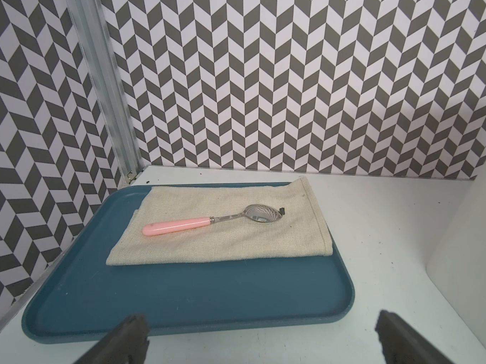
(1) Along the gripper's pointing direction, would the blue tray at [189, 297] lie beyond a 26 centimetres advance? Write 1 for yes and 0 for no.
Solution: 0
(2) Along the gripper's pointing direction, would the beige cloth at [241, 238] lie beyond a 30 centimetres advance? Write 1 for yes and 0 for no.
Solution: 0
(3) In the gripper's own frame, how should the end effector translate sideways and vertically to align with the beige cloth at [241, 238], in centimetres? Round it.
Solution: 1 centimetre to the left; 10 centimetres down.
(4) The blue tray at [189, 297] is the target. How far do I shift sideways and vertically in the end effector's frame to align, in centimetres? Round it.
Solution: It's 6 centimetres to the left and 12 centimetres down in the gripper's frame.
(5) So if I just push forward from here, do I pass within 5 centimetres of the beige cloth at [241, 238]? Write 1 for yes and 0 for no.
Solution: 0
